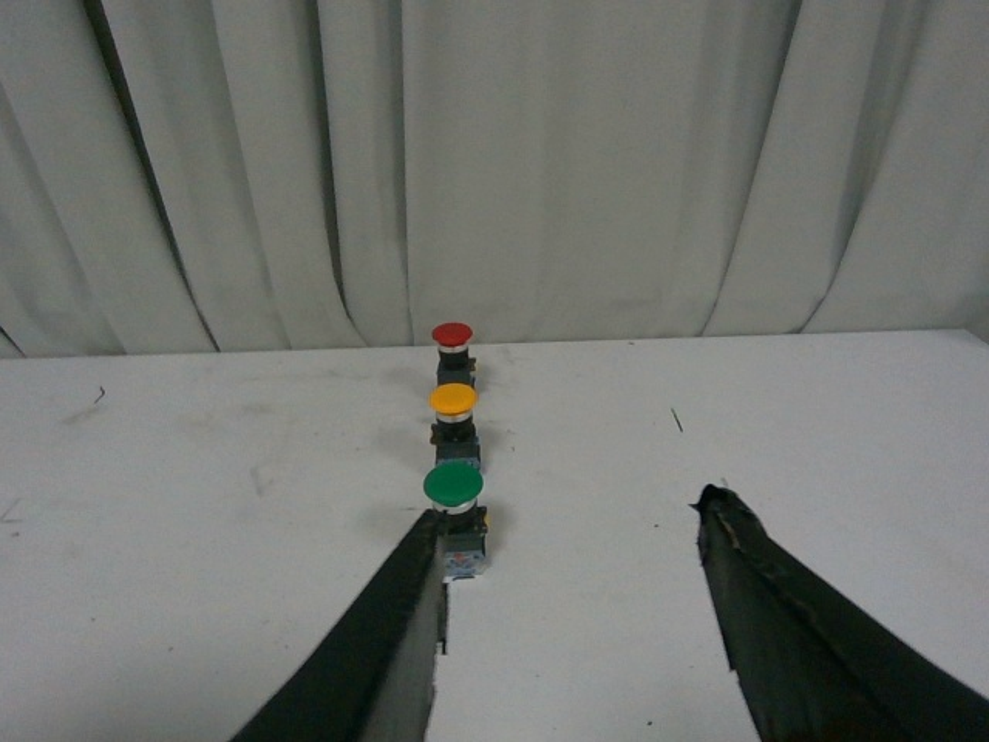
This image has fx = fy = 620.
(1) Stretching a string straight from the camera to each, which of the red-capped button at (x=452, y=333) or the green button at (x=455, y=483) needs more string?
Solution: The red-capped button.
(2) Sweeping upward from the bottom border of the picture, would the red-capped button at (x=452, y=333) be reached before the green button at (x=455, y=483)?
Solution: No.
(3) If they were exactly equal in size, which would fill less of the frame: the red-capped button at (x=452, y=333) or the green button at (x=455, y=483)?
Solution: The red-capped button.
